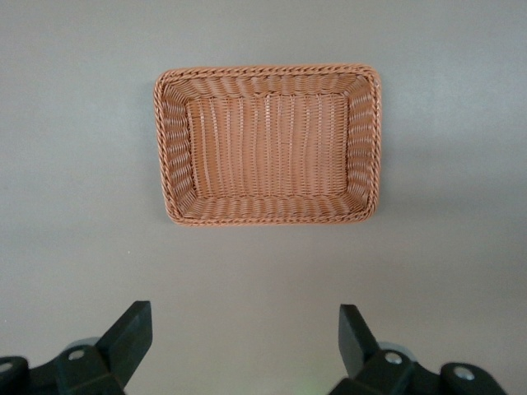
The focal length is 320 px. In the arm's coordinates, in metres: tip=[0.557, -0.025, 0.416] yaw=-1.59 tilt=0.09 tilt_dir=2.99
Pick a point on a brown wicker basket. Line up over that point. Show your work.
Brown wicker basket: at (266, 144)
Going straight down, the gripper lands at: (263, 194)
Error right in the image ≈ 0.006 m
Error up in the image ≈ 0.088 m
Image right, in the arm's axes = (cos(yaw), sin(yaw)) = (cos(-1.59), sin(-1.59)) = (-0.019, -1.000)
Image up, in the arm's axes = (-sin(yaw), cos(yaw)) = (1.000, -0.019)
Move = error right × image right + error up × image up = 0.006 × (-0.019, -1.000) + 0.088 × (1.000, -0.019) = (0.088, -0.008) m
New position = tip + move = (0.557, -0.025) + (0.088, -0.008) = (0.645, -0.033) m
Distance to move = √(0.088² + (-0.008)²) = 0.088 m
Lined up already (within 0.02 m)? 0.088 ≥ 0.02, so no
